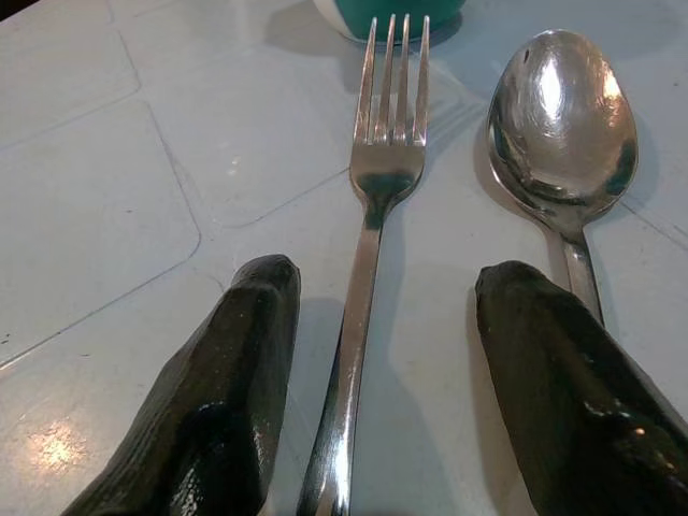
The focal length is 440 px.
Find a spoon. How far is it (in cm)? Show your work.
Location: (561, 128)
Edge pixels: (489, 156), (627, 186)
Span in the image = √((627 - 489)² + (186 - 156)²) = 141 px
Physical span ≈ 3.6 cm
Distance from the camera = focal length × physical span / span in the image = 440 × 3.6 / 141 = 11.2 cm
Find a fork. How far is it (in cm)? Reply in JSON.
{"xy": [370, 246], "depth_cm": 11.5}
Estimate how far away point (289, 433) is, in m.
0.088
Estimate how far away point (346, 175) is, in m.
0.135
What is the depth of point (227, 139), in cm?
15.4
